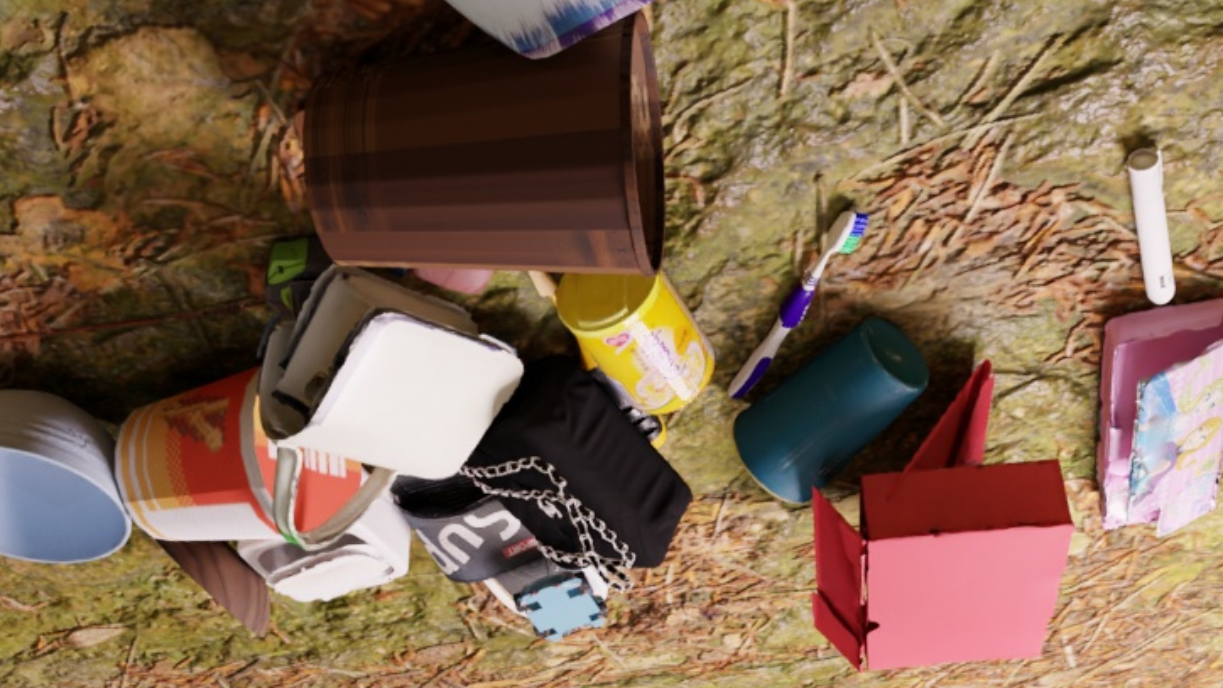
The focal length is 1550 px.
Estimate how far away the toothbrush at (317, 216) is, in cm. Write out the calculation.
Edge pixels: (299, 111), (397, 270)
Actual span parallel to the image plane ~ 10.8 cm
Span in the image = sqrt((397 - 299)**2 + (270 - 111)**2) = 187 px
Distance = focal length * actual span / span in the image = 1550 * 10.8 / 187 = 89.5 cm
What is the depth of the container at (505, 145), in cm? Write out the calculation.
Edge pixels: (302, 147), (663, 147)
Actual span parallel to the image plane ~ 18.7 cm
Span in the image = 663 - 302 = 361 px
Distance = focal length * actual span / span in the image = 1550 * 18.7 / 361 = 80.3 cm
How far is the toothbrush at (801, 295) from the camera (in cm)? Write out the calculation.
Edge pixels: (860, 211), (735, 399)
Actual span parallel to the image plane ~ 14.4 cm
Span in the image = sqrt((860 - 735)**2 + (399 - 211)**2) = 226 px
Distance = focal length * actual span / span in the image = 1550 * 14.4 / 226 = 98.8 cm
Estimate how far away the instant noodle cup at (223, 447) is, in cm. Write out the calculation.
Edge pixels: (114, 470), (364, 470)
Actual span parallel to the image plane ~ 16.6 cm
Span in the image = 364 - 114 = 250 px
Distance = focal length * actual span / span in the image = 1550 * 16.6 / 250 = 102.9 cm
